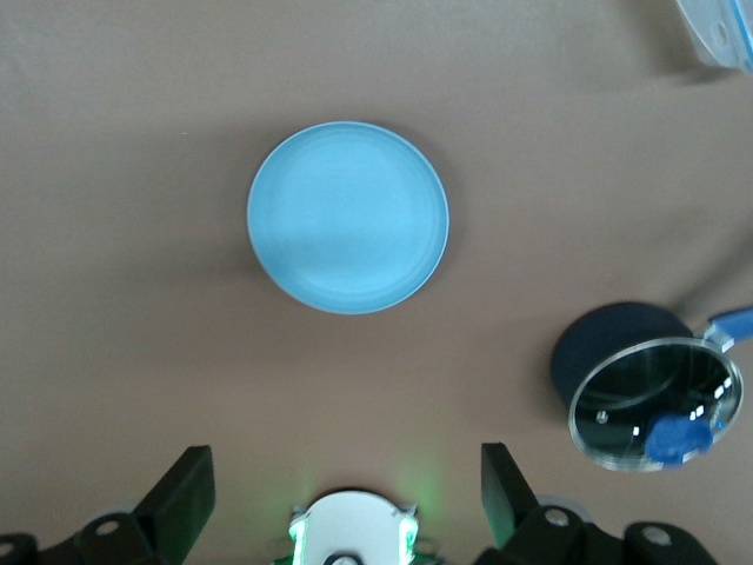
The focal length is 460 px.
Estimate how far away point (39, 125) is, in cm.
44.0
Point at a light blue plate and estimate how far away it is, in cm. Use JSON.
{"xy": [348, 214], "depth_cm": 46.7}
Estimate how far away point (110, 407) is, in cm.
59.0
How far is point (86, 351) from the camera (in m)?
0.55
